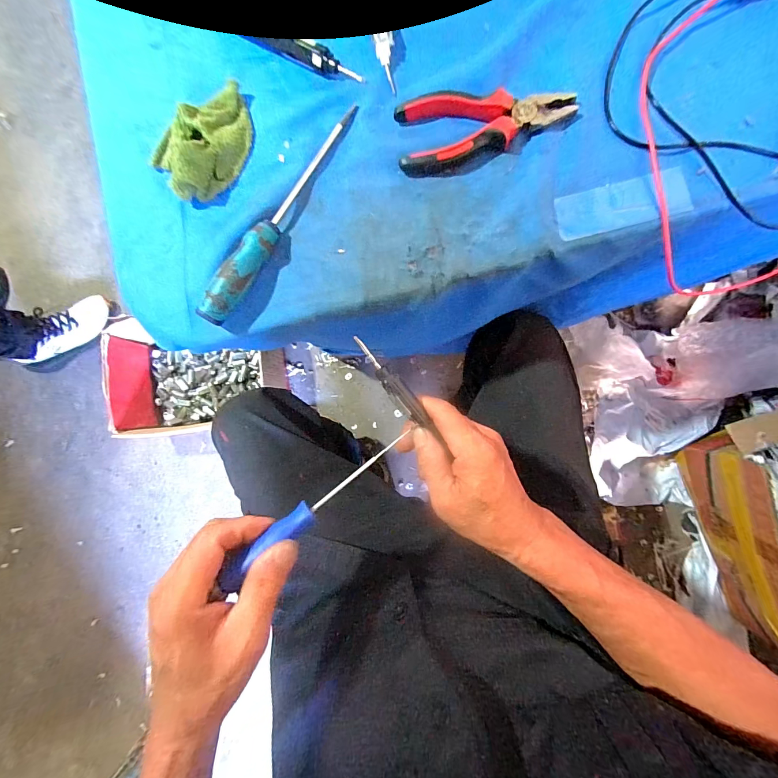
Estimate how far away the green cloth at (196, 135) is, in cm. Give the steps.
Opposite edges: (237, 83), (178, 197)
Real span across the line of sight: about 12.3 cm
Apparent span = sqrt((237 - 178)^2 + (197 - 83)^2) = 128 px
Focal length: about 360 px
Distance from the camera = focal length * real span / apparent span = 360 * 12.3 / 128 = 34.6 cm
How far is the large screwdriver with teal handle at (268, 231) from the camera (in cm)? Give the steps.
Opposite edges: (353, 106), (209, 322)
Real span across the line of sight: about 24.2 cm
Apparent span = sqrt((353 - 209)^2 + (322 - 106)^2) = 260 px
Distance from the camera = focal length * real span / apparent span = 360 * 24.2 / 260 = 33.5 cm
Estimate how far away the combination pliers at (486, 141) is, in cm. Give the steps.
Opposite edges: (398, 123), (578, 105)
Real span across the line of sight: about 16.6 cm
Apparent span = sqrt((578 - 398)^2 + (123 - 105)^2) = 181 px
Distance from the camera = focal length * real span / apparent span = 360 * 16.6 / 181 = 33.0 cm
